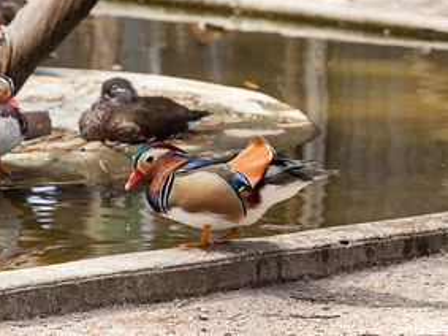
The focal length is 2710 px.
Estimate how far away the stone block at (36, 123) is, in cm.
1490.6
